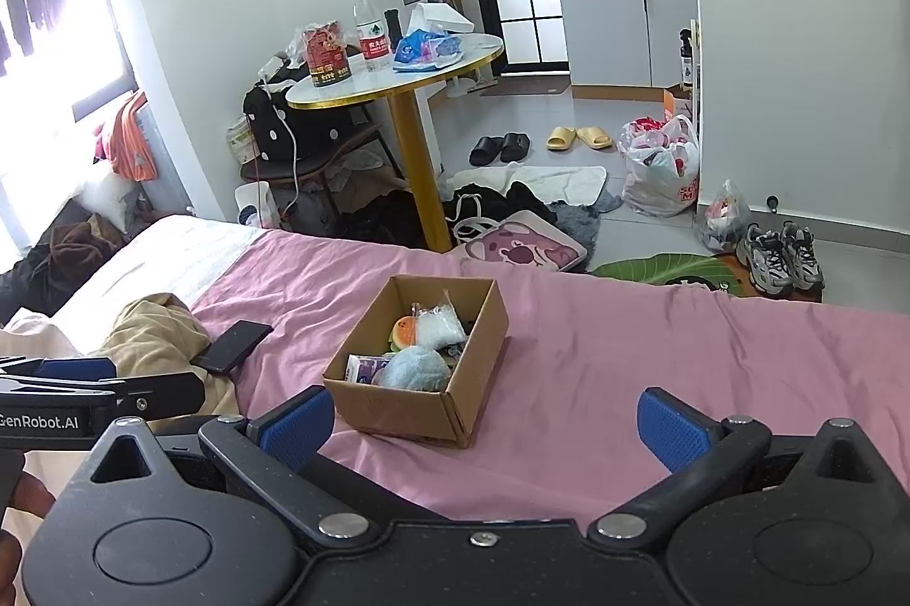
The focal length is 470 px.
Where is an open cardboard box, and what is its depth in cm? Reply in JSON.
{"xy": [407, 415], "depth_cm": 45.7}
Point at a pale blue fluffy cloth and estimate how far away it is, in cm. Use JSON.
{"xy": [414, 370], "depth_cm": 48.0}
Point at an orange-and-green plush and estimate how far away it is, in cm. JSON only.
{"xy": [403, 332], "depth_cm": 59.5}
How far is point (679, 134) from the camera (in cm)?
147.0
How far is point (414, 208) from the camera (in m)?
1.517
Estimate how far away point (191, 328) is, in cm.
64.5
